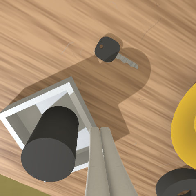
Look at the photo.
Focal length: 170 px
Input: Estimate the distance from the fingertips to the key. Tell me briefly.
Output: About 0.098 m from the key.
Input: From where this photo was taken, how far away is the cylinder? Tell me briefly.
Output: Maybe 0.146 m.
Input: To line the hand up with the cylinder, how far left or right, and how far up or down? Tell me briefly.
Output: Roughly 0.038 m to the left and 0.028 m down.
